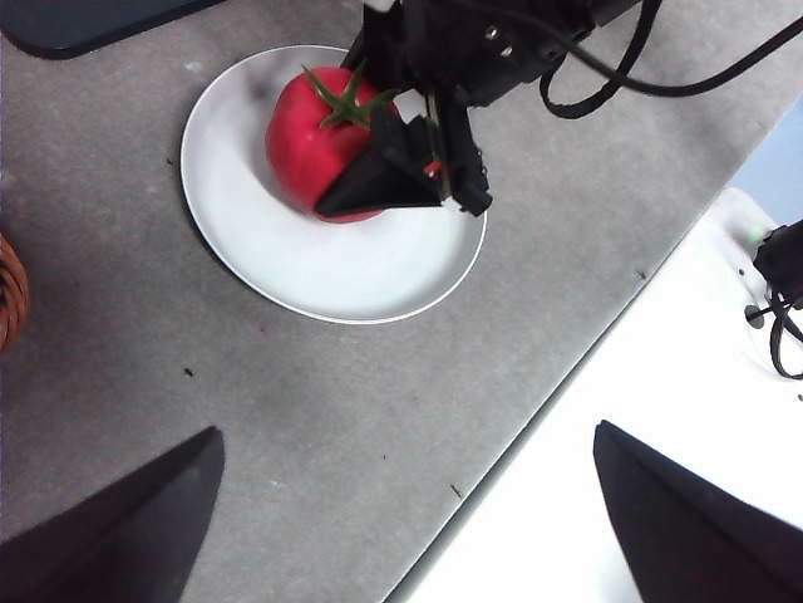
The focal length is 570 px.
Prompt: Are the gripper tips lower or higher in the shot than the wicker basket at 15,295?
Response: lower

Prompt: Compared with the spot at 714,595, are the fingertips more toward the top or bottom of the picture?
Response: top

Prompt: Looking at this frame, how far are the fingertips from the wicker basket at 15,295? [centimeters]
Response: 19

